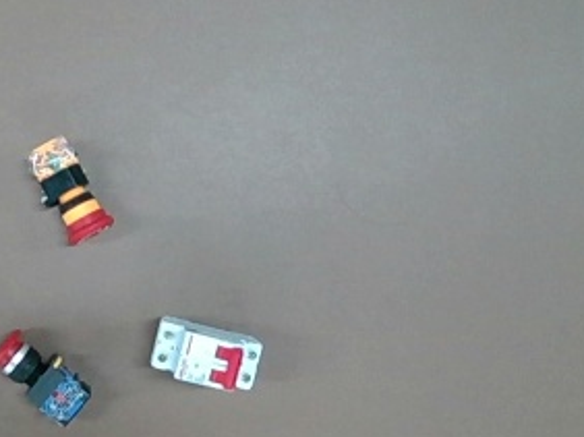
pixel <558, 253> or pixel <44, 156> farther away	Pixel <558, 253>.
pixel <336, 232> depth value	64.8 cm.
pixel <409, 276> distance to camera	65.9 cm.
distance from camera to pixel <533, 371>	67.9 cm.
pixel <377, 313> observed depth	65.5 cm.
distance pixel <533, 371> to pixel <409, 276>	13.0 cm.
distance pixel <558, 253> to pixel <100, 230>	36.3 cm.
